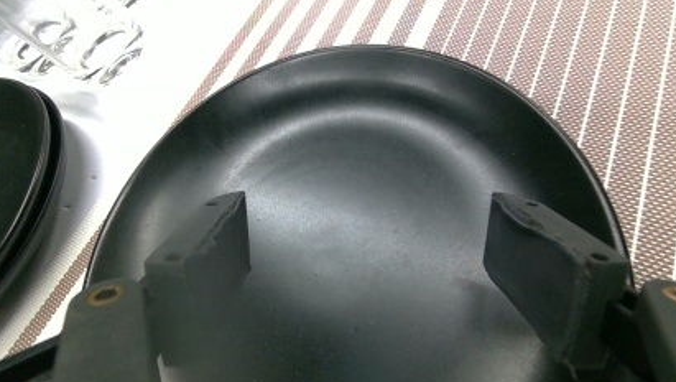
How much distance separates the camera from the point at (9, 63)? 12 in
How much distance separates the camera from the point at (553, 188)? 5 in
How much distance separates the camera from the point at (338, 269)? 6 in
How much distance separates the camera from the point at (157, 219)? 7 in
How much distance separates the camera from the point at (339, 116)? 7 in
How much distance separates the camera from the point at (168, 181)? 7 in
